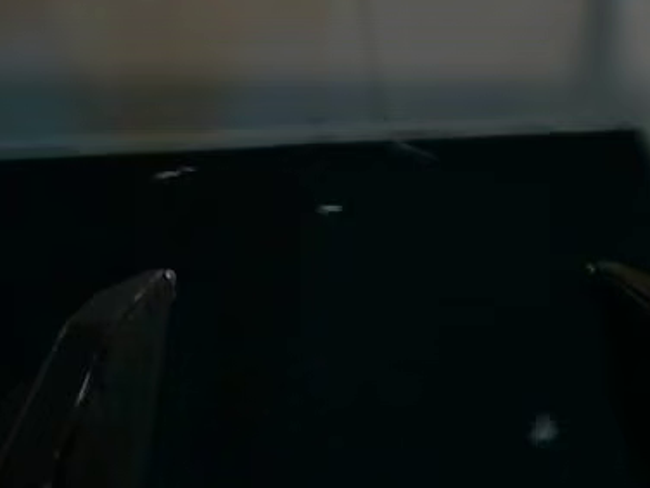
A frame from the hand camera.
[INFO] the spot at (645, 246) camera range: 86.0 centimeters
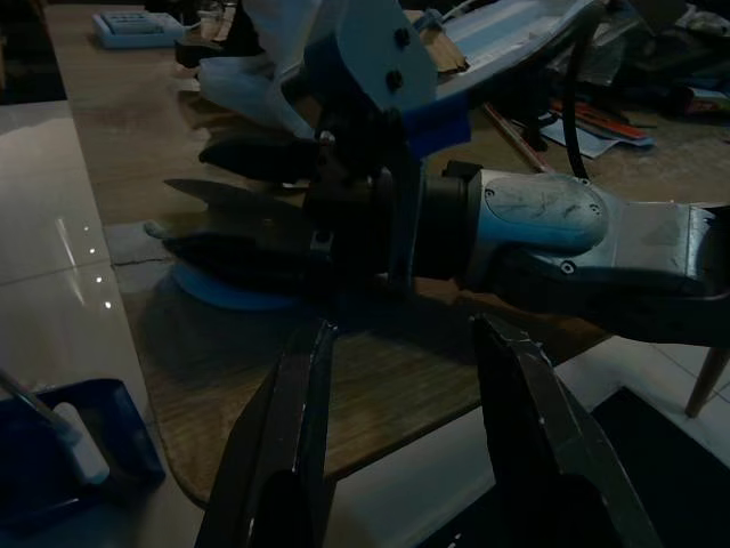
[INFO] the spot at (146, 371) camera range: 18.6 centimeters
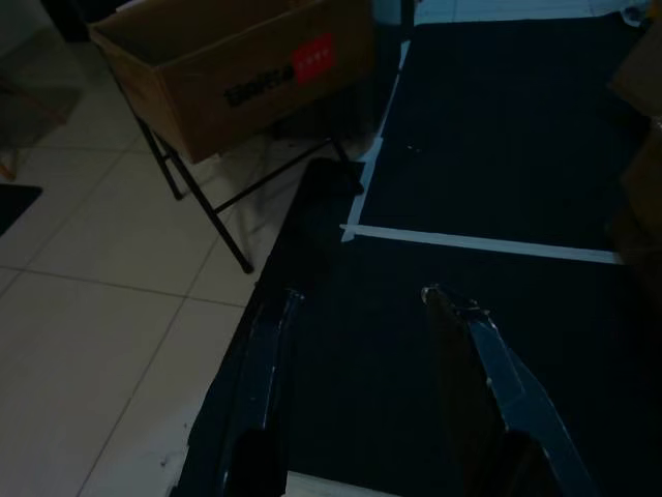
[INFO] the spot at (377, 205) camera range: 112.7 centimeters
